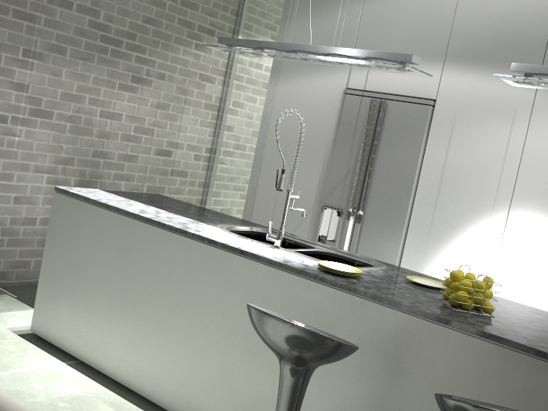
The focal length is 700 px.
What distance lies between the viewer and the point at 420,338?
2855mm

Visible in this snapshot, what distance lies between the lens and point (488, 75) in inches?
184

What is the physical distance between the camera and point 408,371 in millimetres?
2881

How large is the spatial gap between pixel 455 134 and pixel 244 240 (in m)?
1.89

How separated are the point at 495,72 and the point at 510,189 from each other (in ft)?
2.60

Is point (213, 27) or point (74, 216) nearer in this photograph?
point (74, 216)

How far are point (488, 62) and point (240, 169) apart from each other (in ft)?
9.32

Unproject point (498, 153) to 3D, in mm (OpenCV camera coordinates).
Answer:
(1487, -345, 4617)

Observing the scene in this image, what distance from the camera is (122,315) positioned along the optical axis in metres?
3.96

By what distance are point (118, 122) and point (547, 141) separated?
3.52 meters

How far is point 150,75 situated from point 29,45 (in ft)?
4.04

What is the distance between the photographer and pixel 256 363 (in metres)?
3.36

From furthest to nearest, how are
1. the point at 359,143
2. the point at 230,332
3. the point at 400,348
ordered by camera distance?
the point at 359,143 → the point at 230,332 → the point at 400,348

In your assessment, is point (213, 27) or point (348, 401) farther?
point (213, 27)

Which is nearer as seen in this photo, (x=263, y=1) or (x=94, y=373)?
(x=94, y=373)

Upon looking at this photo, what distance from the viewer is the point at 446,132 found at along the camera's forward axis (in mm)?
4844

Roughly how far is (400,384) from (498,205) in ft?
6.86

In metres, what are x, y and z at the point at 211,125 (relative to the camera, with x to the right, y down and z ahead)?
(-0.63, -0.81, 6.98)

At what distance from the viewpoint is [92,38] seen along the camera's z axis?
5.68 meters

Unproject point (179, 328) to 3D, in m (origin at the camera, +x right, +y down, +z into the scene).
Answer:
(-0.50, 0.65, 3.68)

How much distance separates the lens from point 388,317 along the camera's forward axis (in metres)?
2.95

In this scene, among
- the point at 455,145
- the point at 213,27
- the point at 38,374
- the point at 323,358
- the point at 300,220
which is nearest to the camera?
the point at 323,358

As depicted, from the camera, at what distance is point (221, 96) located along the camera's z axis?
276 inches
